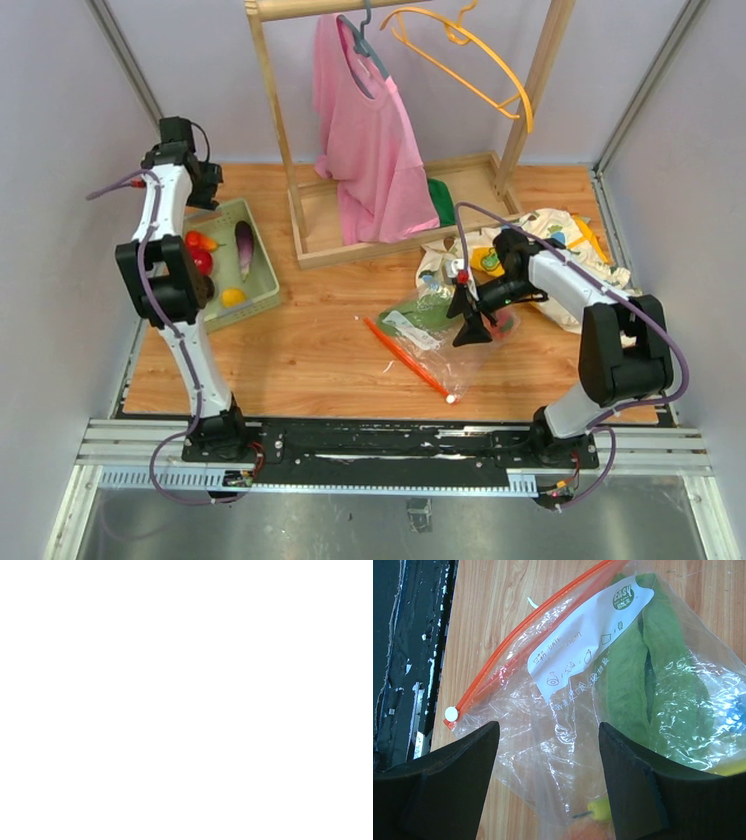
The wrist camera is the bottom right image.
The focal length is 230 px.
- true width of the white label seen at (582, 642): 0.04 meters
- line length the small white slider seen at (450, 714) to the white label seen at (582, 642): 0.15 meters
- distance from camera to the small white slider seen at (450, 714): 0.23 meters
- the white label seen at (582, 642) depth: 0.19 meters
